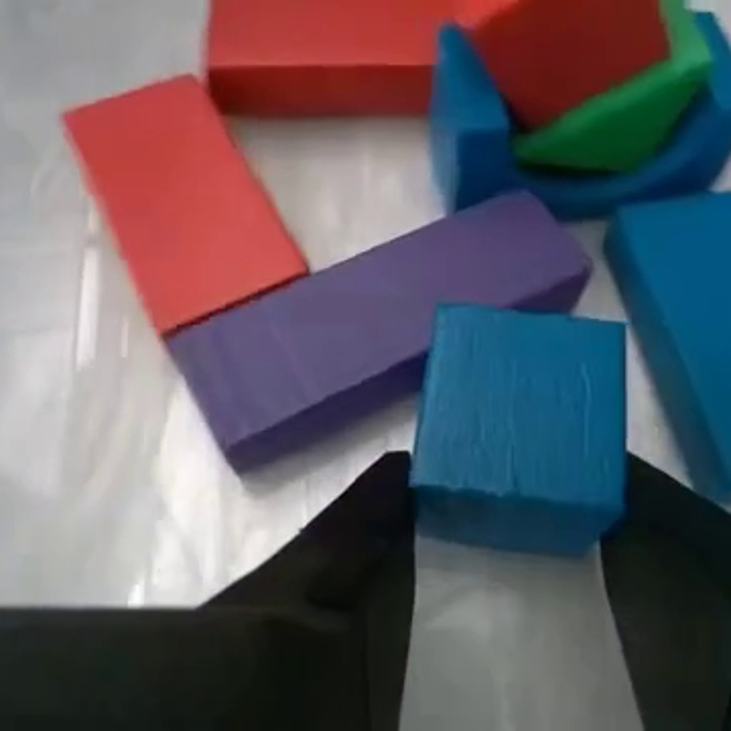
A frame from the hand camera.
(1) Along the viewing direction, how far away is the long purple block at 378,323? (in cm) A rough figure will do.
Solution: 12 cm
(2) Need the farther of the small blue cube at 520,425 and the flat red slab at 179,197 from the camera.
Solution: the flat red slab
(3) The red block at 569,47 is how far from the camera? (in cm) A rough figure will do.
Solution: 11 cm
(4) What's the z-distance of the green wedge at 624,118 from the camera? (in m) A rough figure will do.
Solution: 0.12 m
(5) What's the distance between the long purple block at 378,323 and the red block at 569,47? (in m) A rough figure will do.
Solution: 0.06 m
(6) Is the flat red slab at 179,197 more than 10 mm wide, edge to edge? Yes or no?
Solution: yes
